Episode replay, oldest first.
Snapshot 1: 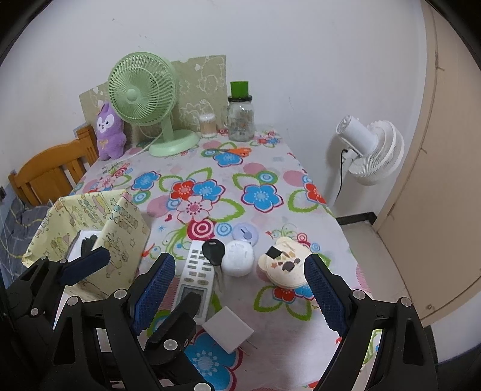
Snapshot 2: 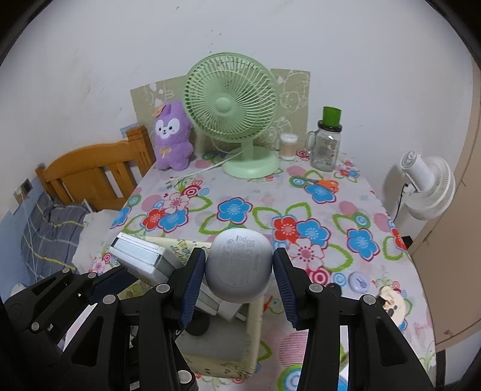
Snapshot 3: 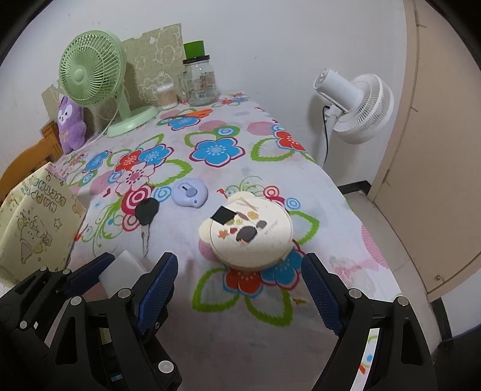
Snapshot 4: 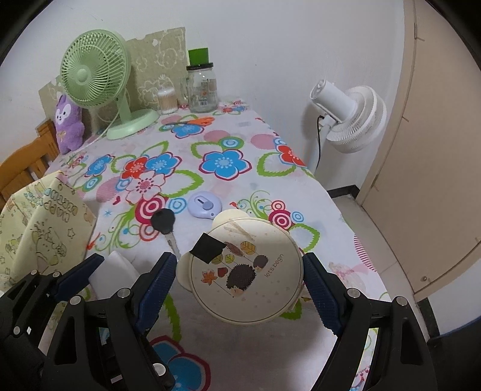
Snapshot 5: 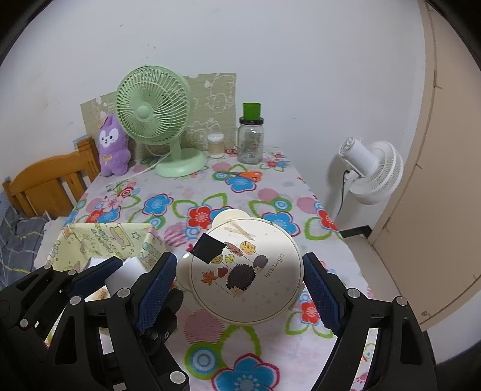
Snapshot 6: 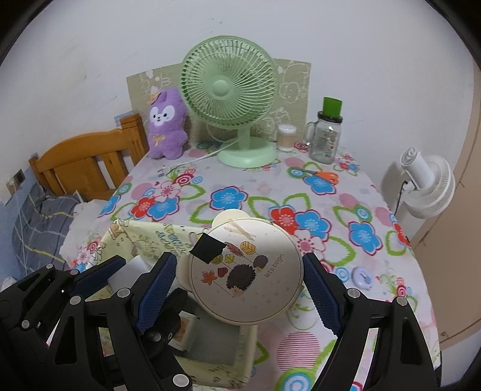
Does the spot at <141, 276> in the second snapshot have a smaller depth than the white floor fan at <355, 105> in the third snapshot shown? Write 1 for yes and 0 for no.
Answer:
1
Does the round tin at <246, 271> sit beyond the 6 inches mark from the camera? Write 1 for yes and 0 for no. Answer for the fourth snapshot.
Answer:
0
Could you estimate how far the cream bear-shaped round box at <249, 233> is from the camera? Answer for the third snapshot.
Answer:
6.1 inches
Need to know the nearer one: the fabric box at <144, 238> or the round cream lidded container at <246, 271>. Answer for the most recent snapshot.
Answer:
The round cream lidded container
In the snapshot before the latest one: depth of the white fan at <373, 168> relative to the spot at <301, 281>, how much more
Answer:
18.3 inches
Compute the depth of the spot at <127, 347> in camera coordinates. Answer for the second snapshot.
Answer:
2.1 inches
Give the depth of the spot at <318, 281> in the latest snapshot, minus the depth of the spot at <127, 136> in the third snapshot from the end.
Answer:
-12.5 inches
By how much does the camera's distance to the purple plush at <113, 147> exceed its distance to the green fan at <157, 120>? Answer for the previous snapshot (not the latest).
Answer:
4.6 inches
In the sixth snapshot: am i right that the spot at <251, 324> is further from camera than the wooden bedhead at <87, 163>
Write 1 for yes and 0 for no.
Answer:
0
